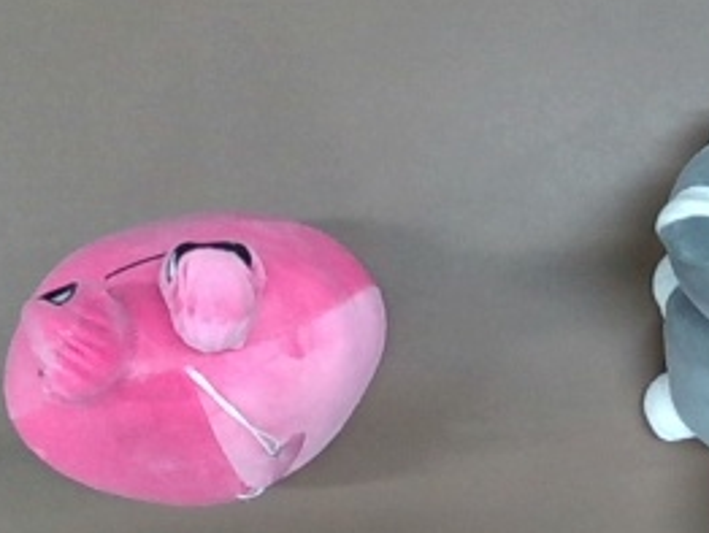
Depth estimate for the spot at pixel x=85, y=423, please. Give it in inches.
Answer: 19.2 in
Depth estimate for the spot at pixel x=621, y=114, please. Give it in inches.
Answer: 23.3 in
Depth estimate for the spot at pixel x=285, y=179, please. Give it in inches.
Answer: 24.3 in
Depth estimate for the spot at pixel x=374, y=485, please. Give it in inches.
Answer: 24.2 in
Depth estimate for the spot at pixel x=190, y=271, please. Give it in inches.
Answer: 17.1 in
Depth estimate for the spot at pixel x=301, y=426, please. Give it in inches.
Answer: 20.1 in
